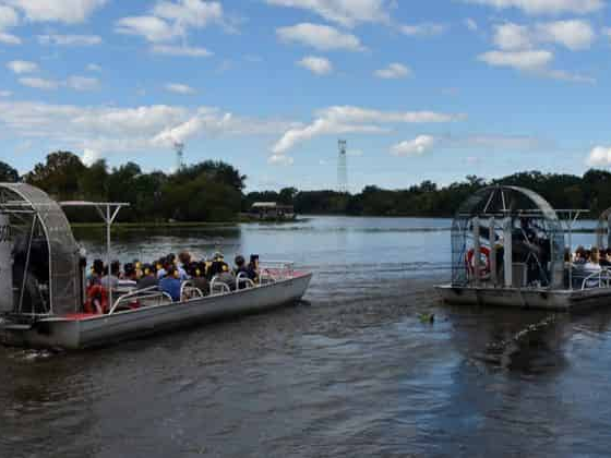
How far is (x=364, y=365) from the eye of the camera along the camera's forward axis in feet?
49.7

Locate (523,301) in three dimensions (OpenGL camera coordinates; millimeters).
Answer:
(6601, -2202, -21692)

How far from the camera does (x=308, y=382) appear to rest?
1381cm

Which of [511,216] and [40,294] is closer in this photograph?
[40,294]

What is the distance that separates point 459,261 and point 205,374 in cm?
1158

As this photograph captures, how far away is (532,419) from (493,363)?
156 inches

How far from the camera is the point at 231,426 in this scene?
11128 mm

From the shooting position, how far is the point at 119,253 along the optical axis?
48.8 m

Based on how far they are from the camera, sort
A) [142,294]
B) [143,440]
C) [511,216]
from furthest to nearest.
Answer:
[511,216], [142,294], [143,440]

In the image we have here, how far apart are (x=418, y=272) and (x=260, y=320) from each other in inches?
688

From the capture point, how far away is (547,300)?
70.3 ft

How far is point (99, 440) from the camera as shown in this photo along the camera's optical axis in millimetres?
10558

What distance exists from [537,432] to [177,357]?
315 inches

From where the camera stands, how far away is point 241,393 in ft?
42.9

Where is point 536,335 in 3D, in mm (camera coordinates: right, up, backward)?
(6021, -2777, -18657)

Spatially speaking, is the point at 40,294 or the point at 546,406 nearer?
the point at 546,406

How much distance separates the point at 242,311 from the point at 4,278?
7.65 m

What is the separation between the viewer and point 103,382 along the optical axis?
1365cm

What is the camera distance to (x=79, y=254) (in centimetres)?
1571

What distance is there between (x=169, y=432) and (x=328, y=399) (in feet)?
9.86

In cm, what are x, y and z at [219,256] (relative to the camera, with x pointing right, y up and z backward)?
(-261, -85, -2203)

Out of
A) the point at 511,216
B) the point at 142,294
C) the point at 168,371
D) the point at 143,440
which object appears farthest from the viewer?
the point at 511,216

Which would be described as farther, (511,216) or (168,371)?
(511,216)
